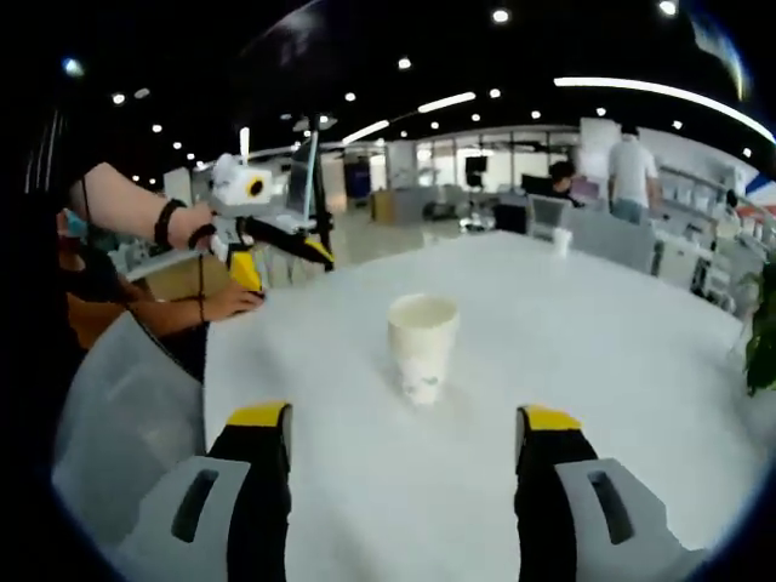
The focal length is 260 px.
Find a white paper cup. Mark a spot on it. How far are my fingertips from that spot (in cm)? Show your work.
Where the fingertips would meet: pixel (422, 400), depth ≈ 12.8 cm
White paper cup: pixel (418, 354), depth ≈ 24.6 cm
Forward = object depth - fingertip depth = 24.6 - 12.8 = 11.8 cm
Right of the fingertips ≈ 0.6 cm
Down from the fingertips ≈ 0.3 cm
Straight-line distance = sqrt(forward^2 + right^2 + down^2) = sqrt(11.8^2 + 0.6^2 + 0.3^2) = 11.8 cm
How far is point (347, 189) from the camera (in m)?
5.39
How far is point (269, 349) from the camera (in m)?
0.39
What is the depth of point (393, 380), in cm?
32.4
